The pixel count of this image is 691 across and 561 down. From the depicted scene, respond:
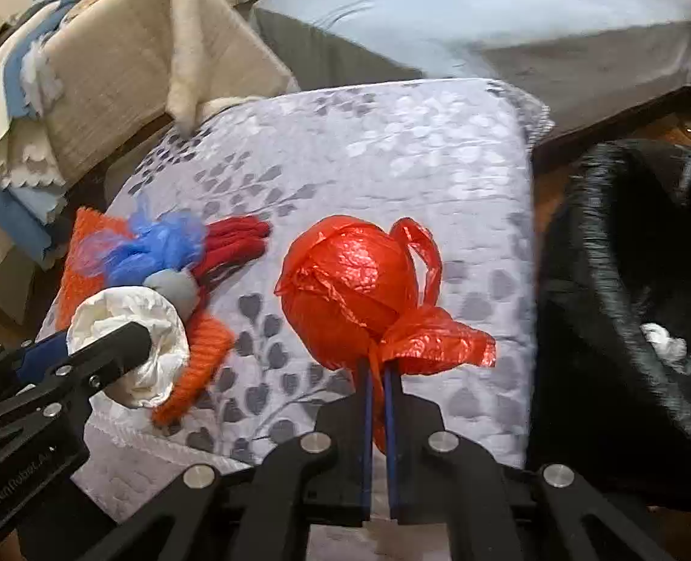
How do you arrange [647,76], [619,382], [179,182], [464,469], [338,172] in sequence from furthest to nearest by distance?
[647,76]
[179,182]
[338,172]
[619,382]
[464,469]

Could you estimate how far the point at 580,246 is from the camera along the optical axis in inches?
8.41

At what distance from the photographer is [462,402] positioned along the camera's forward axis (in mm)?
212

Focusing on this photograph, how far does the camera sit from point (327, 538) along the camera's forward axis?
0.187 m

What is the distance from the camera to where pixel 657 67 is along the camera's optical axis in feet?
2.400

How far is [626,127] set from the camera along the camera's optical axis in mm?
907

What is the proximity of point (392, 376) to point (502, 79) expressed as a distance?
77.2cm

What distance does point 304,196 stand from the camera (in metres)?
0.367

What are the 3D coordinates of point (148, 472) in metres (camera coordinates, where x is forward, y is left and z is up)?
(0.242, 0.164, -0.155)

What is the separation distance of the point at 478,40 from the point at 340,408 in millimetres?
764

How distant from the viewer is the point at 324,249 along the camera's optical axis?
12.3 cm

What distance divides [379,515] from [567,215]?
0.246m

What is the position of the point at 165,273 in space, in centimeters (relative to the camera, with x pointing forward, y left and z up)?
(26.6, 14.1, 0.6)

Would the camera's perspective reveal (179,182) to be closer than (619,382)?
No

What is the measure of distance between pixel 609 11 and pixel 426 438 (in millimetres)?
1228

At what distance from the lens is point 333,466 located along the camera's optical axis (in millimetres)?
75

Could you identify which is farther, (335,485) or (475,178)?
(475,178)
